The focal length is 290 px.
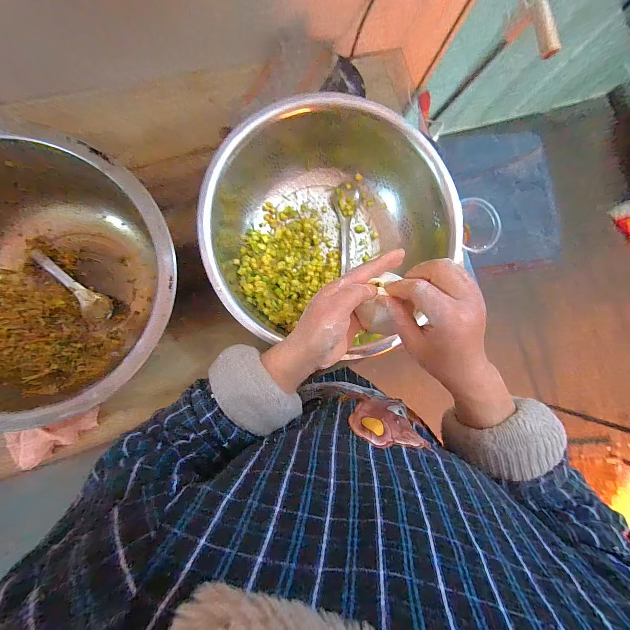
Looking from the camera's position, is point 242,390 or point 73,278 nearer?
point 242,390

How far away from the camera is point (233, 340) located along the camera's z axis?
1.805 ft

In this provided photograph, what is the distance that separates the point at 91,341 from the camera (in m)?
0.473

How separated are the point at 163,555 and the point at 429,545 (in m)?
0.129

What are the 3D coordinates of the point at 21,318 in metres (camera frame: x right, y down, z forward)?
(-0.437, 0.006, 0.425)

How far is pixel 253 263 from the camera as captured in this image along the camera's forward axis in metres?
0.443

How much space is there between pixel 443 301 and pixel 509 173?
76.8 cm

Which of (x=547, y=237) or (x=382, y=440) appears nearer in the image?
(x=382, y=440)

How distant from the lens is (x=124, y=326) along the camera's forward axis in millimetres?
489

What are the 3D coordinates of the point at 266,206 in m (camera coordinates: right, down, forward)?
(-0.081, -0.181, 0.475)

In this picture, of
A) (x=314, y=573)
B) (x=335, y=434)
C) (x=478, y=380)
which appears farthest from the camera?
(x=478, y=380)

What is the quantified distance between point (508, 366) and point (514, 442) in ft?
4.818

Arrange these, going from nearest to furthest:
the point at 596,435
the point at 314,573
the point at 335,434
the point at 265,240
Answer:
the point at 314,573, the point at 335,434, the point at 265,240, the point at 596,435

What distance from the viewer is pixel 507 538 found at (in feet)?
0.551

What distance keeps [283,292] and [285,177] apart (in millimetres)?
196

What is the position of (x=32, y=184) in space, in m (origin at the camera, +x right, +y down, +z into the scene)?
(-0.425, -0.197, 0.430)

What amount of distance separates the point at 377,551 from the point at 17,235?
630 millimetres

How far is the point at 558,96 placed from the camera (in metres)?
1.311

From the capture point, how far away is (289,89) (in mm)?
491

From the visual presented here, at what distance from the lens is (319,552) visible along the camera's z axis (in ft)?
0.459

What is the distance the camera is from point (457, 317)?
0.230 metres

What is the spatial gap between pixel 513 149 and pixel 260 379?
0.907m

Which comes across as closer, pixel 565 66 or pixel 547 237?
pixel 547 237
